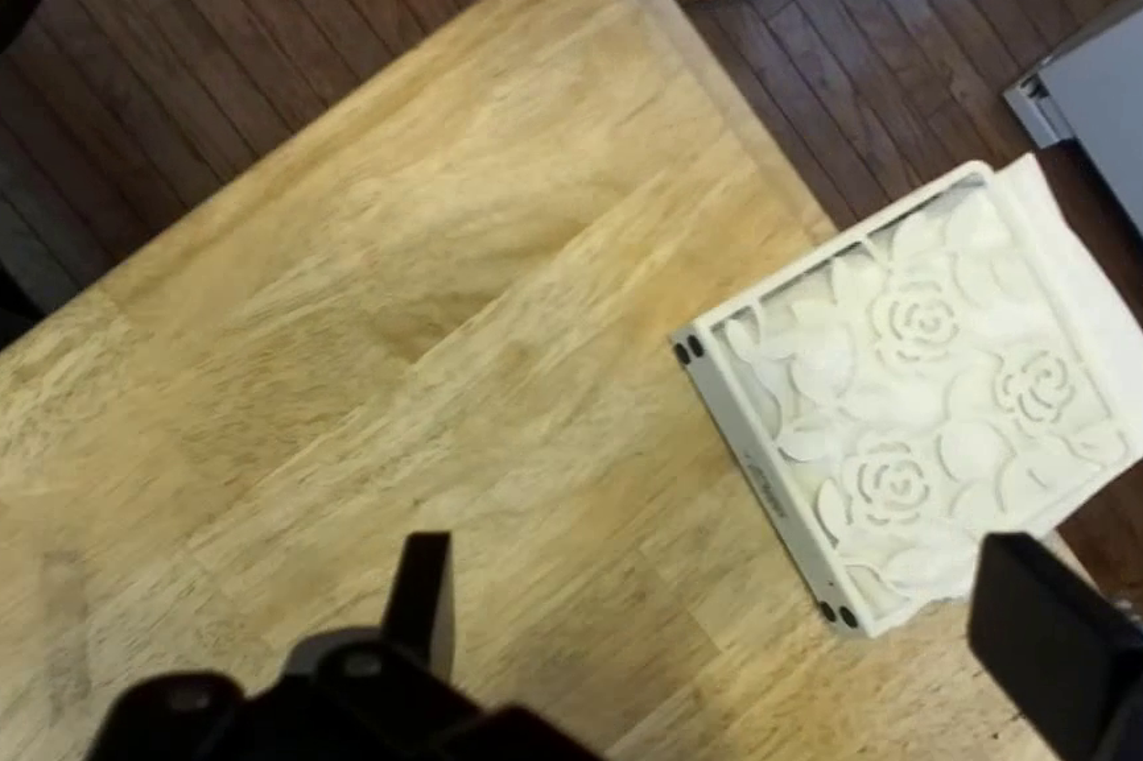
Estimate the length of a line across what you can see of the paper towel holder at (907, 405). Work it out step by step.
True size ≈ 19.1 cm
Edges: (759, 498), (1115, 290)
Size in pixels = sqrt((1115 - 759)^2 + (498 - 290)^2) = 412 px
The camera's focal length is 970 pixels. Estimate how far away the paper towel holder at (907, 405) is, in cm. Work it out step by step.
Distance from the camera = focal length * true size / size in pixels = 970 * 19.1 / 412 = 45.0 cm
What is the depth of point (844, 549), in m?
0.410
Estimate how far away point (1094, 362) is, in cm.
43.8
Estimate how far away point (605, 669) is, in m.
0.439
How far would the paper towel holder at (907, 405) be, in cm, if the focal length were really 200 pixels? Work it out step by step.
Distance from the camera = focal length * true size / size in pixels = 200 * 19.1 / 412 = 9.3 cm
